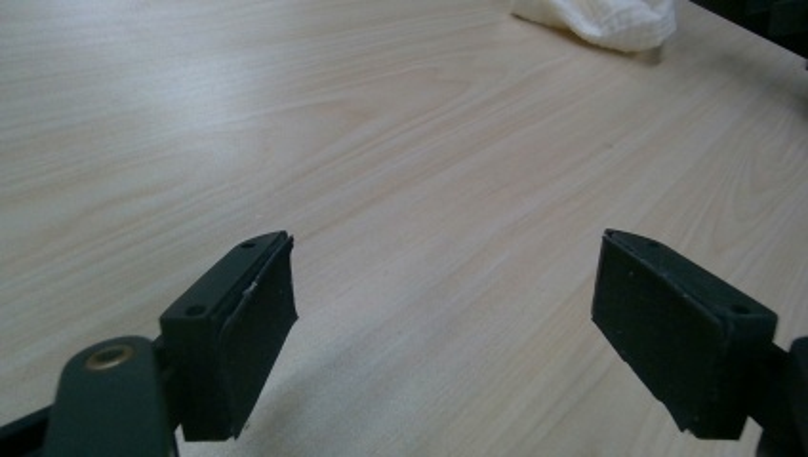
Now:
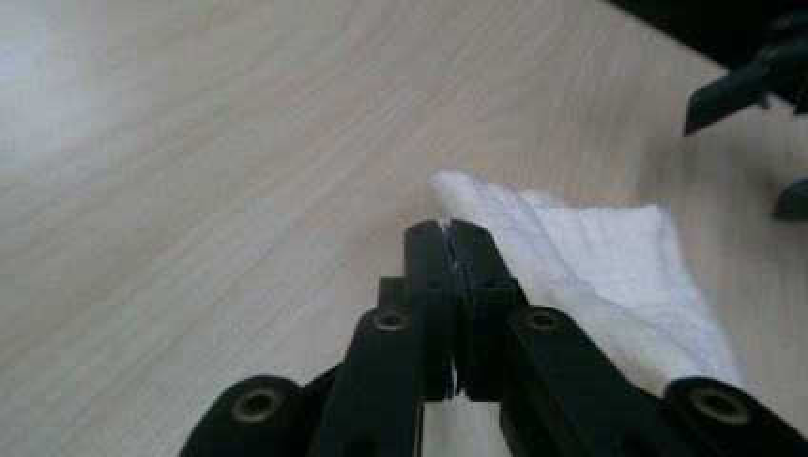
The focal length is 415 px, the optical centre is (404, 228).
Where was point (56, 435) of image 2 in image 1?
[358, 50]
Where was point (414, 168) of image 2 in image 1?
[526, 30]
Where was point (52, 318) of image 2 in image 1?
[355, 24]
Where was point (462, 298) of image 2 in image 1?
on the gripper
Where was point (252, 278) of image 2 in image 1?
[437, 38]
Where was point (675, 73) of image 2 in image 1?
[741, 43]
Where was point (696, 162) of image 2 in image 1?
[738, 81]
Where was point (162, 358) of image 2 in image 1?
[397, 46]
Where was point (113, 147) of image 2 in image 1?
out of view
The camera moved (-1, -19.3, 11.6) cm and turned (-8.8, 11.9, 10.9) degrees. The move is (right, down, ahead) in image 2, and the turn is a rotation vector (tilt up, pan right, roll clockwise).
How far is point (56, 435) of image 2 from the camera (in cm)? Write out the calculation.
Same point in image 1: (358, 50)
Lens distortion: small
Corrected for the turn = (358, 50) rotated by (8.8, -11.9, -10.9) degrees = (214, -22)
Shift in y = -22 − 435 = -457 px
Pixels from centre = -22 − 228 = -250 px
Depth = (focal length × move down − pixels from centre × move ahead) ÷ shift = (415 × (-19.3) − (-250) × 11.6) ÷ (-457) = (-8009.5 − (-2900)) ÷ (-457) = -5109.5 ÷ (-457) = 11.2 cm
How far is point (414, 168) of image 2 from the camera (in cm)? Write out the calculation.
Same point in image 1: (526, 30)
Lens distortion: small
Corrected for the turn = (526, 30) rotated by (8.8, -11.9, -10.9) degrees = (396, -60)
Shift in y = -60 − 168 = -228 px
Pixels from centre = -60 − 228 = -288 px
Depth = (focal length × move down − pixels from centre × move ahead) ÷ shift = (415 × (-19.3) − (-288) × 11.6) ÷ (-228) = (-8009.5 − (-3340.8)) ÷ (-228) = -4668.7 ÷ (-228) = 20.5 cm
